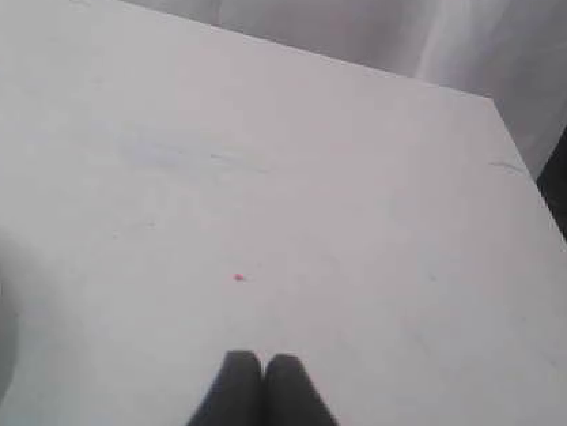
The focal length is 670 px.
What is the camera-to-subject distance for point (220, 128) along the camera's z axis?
520 millimetres

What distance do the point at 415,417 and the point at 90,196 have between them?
229mm

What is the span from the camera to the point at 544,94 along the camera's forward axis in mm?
804

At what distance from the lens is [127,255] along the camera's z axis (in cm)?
37.2

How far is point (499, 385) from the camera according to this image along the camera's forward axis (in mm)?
353

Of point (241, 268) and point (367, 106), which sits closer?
point (241, 268)

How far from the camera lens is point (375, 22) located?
78.7 cm

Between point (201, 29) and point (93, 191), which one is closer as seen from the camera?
point (93, 191)

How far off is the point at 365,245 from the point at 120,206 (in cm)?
15.6

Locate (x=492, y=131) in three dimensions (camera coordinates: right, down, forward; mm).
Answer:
(197, -77, 641)

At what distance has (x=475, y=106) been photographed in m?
0.688

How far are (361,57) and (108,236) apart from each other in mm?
511

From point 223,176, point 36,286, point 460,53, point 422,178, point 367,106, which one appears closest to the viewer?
point 36,286

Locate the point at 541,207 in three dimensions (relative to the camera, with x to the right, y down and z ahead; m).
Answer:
(0.199, -0.004, 0.526)

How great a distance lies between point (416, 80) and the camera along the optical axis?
709 millimetres

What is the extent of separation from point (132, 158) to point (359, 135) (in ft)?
0.662

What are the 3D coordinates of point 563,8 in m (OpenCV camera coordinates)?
(0.305, -0.222, 0.751)

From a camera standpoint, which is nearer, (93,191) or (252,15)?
(93,191)

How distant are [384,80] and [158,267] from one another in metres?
0.399

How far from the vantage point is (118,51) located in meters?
0.595

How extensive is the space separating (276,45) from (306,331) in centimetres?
41.8

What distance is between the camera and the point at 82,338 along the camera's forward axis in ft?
1.019

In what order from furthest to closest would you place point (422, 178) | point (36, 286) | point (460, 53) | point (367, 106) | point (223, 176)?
point (460, 53) → point (367, 106) → point (422, 178) → point (223, 176) → point (36, 286)
